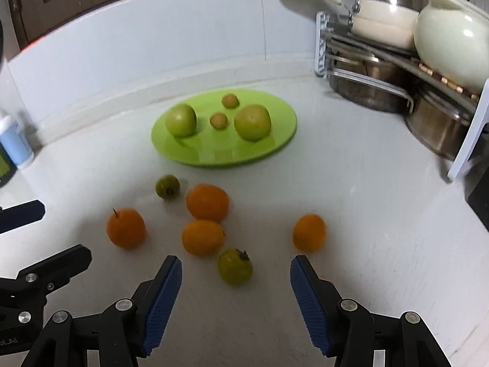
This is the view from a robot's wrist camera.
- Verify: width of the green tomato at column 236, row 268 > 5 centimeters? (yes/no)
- no
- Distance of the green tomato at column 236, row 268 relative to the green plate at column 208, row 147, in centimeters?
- 19.1 centimeters
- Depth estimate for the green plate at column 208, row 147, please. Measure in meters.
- 0.316 meters
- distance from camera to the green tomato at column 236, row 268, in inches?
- 6.9 inches
